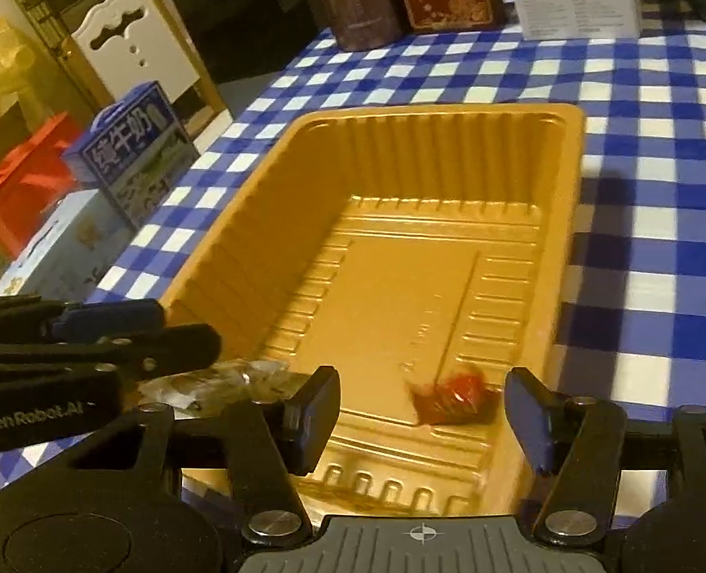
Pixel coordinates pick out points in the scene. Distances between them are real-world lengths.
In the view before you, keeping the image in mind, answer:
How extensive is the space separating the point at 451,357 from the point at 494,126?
0.15 meters

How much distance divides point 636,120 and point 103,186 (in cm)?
82.6

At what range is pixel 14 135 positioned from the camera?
1197 millimetres

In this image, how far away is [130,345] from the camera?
0.17m

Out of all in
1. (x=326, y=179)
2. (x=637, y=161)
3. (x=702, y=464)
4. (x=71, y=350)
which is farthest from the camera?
(x=326, y=179)

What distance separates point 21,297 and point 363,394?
0.605 feet

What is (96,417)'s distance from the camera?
0.444 feet

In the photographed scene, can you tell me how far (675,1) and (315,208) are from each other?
1.650ft

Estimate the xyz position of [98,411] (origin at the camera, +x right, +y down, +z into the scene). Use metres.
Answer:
(-0.078, 0.038, 0.136)

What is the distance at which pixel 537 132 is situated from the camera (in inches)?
11.44

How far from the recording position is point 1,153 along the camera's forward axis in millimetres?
1172

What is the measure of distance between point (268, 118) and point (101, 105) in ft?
3.10

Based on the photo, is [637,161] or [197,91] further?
[197,91]

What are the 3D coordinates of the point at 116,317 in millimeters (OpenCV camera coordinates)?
(-107, 15, 210)

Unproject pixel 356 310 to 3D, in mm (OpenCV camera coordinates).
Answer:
(2, 15, 313)

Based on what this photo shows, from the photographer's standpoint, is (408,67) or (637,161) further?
(408,67)

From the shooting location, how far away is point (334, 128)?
14.17 inches

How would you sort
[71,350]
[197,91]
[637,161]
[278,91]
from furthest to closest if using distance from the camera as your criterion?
[197,91]
[278,91]
[637,161]
[71,350]

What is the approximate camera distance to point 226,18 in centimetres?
84.7

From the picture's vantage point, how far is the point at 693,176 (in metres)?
0.28

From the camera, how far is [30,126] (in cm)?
152.6

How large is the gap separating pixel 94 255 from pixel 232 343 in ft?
2.11

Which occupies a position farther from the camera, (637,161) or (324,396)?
(637,161)
